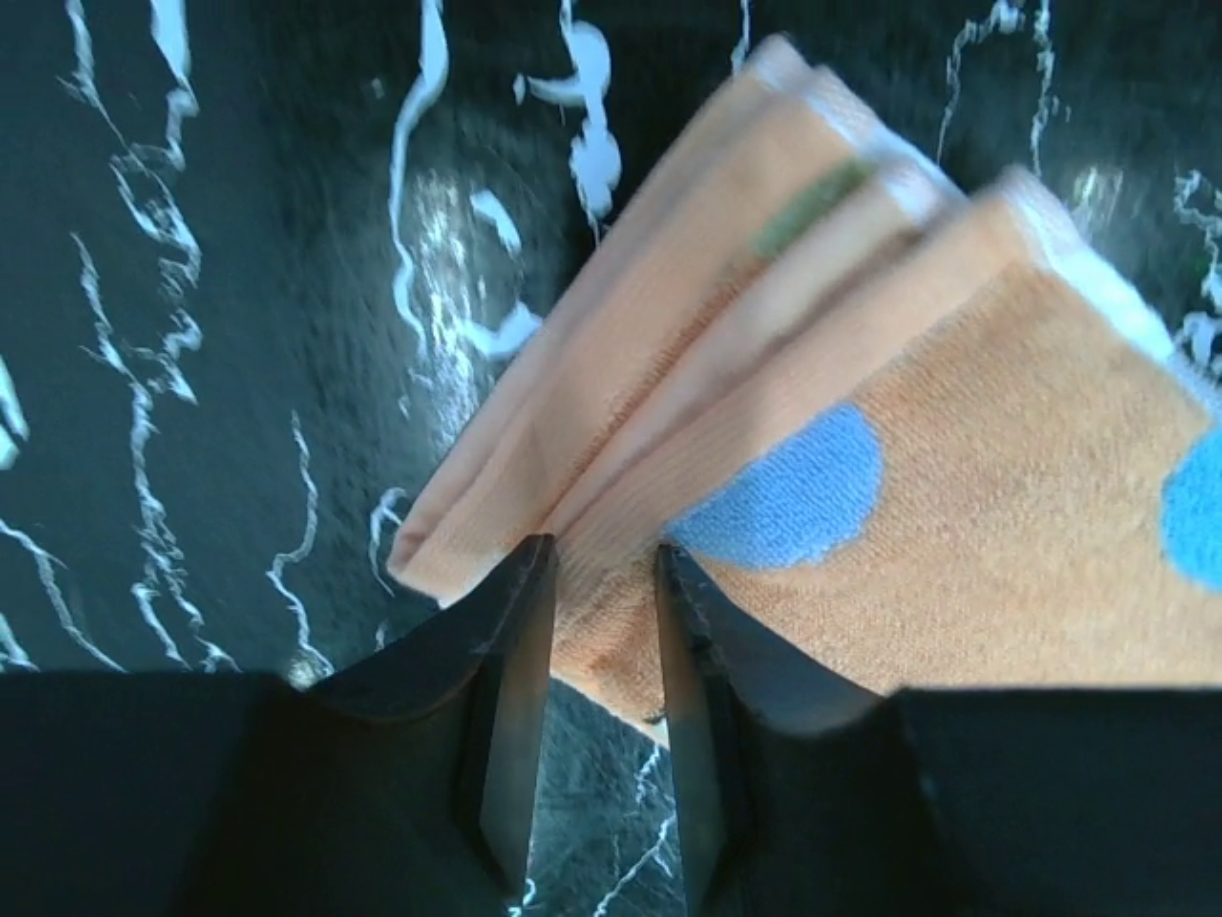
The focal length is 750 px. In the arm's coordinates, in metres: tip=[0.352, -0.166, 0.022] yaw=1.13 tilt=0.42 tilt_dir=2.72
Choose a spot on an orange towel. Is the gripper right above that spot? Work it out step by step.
Orange towel: at (955, 516)
Going straight down, the gripper lands at: (604, 562)
Gap right in the picture ≈ 0.068 m
Gap up in the picture ≈ 0.012 m
Picture right, in the arm's axes = (cos(yaw), sin(yaw)) = (cos(1.13), sin(1.13)) = (0.427, 0.904)
Picture up, in the arm's axes = (-sin(yaw), cos(yaw)) = (-0.904, 0.427)
Move = gap right × picture right + gap up × picture up = 0.068 × (0.427, 0.904) + 0.012 × (-0.904, 0.427) = (0.018, 0.067) m
New position = tip + move = (0.352, -0.166) + (0.018, 0.067) = (0.370, -0.099) m
Length of the move = √(0.018² + 0.067²) = 0.069 m
Lined up (within 0.02 m)? 0.069 ≥ 0.02, so no
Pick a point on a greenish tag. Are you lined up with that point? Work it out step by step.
Greenish tag: at (812, 207)
Going straight down, the gripper lands at: (604, 562)
Gap right in the picture ≈ 0.033 m
Gap up in the picture ≈ 0.068 m
Picture right, in the arm's axes = (cos(yaw), sin(yaw)) = (cos(1.13), sin(1.13)) = (0.427, 0.904)
Picture up, in the arm's axes = (-sin(yaw), cos(yaw)) = (-0.904, 0.427)
Move = gap right × picture right + gap up × picture up = 0.033 × (0.427, 0.904) + 0.068 × (-0.904, 0.427) = (-0.047, 0.059) m
New position = tip + move = (0.352, -0.166) + (-0.047, 0.059) = (0.305, -0.107) m
Length of the move = √((-0.047)² + 0.059²) = 0.075 m
Lined up (within 0.02 m)? 0.075 ≥ 0.02, so no
